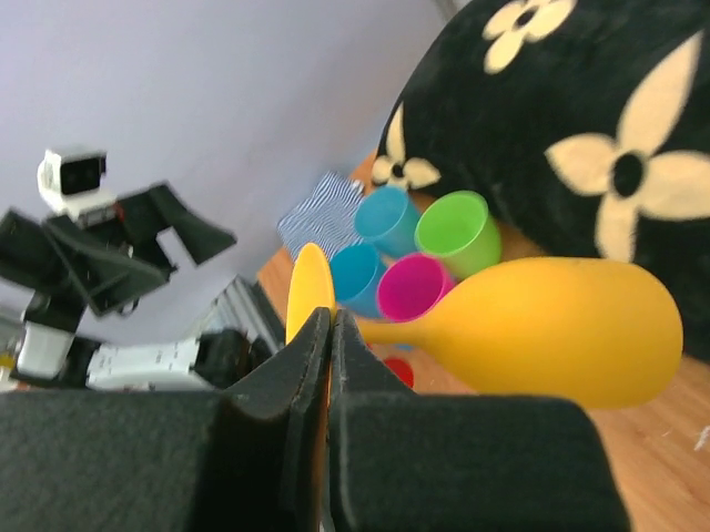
**Tell me: the point at <350, 347> or the point at <139, 267>, which is nearer the camera?**
the point at <350, 347>

**How far does the camera sit from the point at <430, 294>?**
20.2 inches

**What's the camera depth reading for the point at <97, 131>?**
28.3 inches

**Checking: how far is the point at <430, 294> from the point at <242, 294>?**
21.3 inches

**Give the depth of the point at <146, 96> relative to the camera.**
28.7 inches

